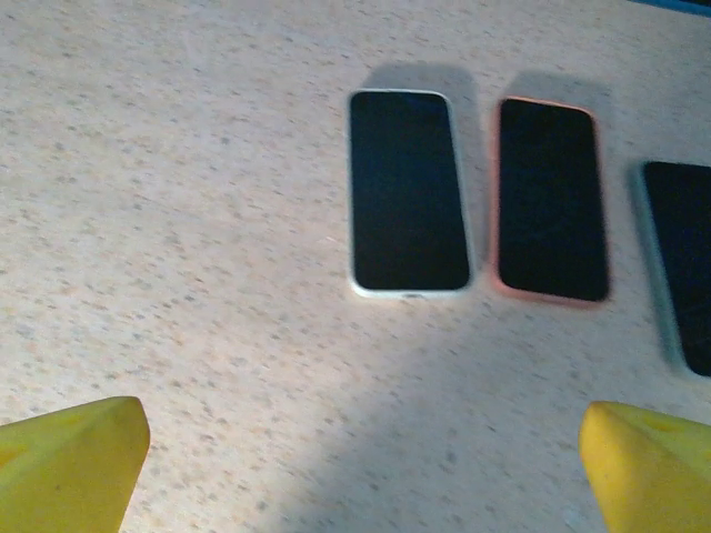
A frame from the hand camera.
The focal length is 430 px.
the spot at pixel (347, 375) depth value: 9.1 inches
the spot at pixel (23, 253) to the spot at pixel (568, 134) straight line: 13.8 inches
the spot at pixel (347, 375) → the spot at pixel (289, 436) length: 1.7 inches
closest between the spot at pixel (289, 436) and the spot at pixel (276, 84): the spot at pixel (289, 436)
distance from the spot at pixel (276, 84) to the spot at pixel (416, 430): 9.7 inches
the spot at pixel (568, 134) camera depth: 11.7 inches
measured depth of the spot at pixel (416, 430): 8.8 inches
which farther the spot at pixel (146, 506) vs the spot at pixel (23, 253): the spot at pixel (23, 253)
